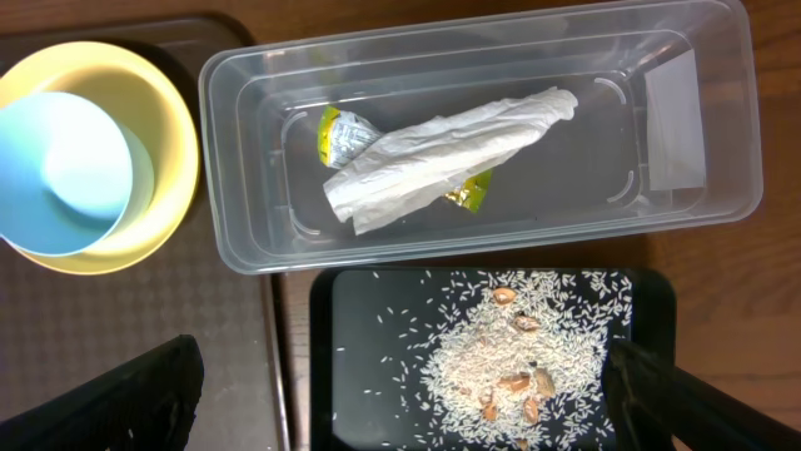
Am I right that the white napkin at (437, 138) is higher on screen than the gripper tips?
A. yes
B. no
A

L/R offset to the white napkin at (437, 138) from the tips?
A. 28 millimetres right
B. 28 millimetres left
A

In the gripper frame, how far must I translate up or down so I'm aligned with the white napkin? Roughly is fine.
4 millimetres up.

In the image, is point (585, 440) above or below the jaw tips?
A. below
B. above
A

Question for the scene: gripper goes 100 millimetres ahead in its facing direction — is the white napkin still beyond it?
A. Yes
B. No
A

